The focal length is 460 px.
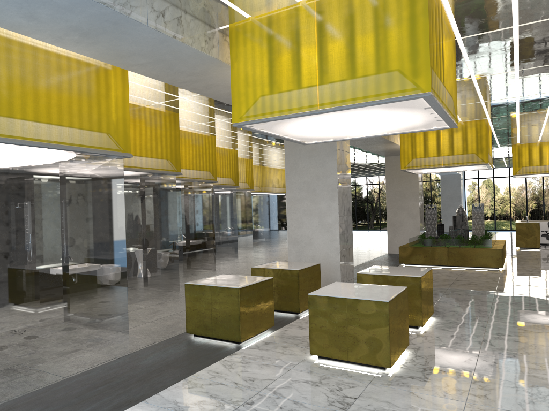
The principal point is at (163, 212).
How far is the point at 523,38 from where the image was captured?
9.12 metres

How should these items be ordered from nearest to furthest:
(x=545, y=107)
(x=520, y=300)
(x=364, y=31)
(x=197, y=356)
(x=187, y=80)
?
(x=364, y=31), (x=197, y=356), (x=187, y=80), (x=520, y=300), (x=545, y=107)

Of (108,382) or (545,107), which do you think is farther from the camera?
(545,107)

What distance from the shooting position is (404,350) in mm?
7983

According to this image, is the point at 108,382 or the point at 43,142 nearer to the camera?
the point at 108,382

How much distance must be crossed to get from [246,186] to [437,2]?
22.0 metres

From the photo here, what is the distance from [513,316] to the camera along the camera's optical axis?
34.6ft

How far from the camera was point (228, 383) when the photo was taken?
6.94 metres

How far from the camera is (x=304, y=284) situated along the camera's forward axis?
11362mm

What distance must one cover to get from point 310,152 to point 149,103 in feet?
16.7

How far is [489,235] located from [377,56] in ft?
66.7

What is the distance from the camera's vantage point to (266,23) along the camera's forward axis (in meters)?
7.65

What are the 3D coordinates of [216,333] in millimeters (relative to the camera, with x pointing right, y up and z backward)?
(1054, -2400, -9082)

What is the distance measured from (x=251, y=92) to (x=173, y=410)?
5211mm

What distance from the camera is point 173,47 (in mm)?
7583

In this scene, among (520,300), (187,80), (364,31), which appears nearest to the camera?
(364,31)

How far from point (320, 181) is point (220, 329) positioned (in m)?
6.84

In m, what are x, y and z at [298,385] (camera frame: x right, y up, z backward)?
(2.01, -2.58, -6.82)

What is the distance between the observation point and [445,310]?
1133 cm

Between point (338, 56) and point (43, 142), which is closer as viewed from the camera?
point (338, 56)

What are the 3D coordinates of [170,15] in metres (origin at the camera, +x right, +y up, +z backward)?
(0.13, 3.07, -7.14)

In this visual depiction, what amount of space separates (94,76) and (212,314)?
5336mm

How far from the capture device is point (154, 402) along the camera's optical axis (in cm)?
634
